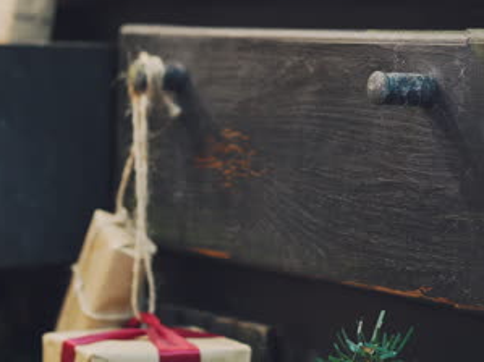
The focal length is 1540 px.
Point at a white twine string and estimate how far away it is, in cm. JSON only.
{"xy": [141, 168], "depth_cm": 128.8}
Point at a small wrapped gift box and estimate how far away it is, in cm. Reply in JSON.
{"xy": [101, 277], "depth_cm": 125.0}
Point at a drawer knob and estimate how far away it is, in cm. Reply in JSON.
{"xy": [402, 88], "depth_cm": 108.5}
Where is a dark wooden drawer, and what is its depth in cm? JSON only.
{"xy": [342, 155], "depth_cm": 116.6}
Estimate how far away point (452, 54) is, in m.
1.097
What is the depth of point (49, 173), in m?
1.389
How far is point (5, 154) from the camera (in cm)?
135.6
